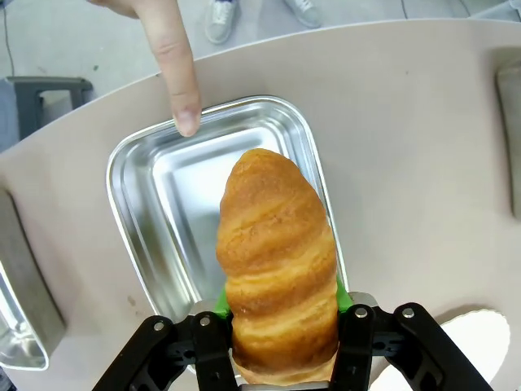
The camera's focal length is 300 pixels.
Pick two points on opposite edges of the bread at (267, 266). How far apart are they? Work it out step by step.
True span ≈ 4.3 cm
Opposite edges: (223, 268), (336, 265)
Span in the image = sqrt((336 - 223)^2 + (268 - 265)^2) = 113 px
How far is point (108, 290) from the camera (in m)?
0.236
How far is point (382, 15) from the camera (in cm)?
98.1
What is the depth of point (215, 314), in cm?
10.8
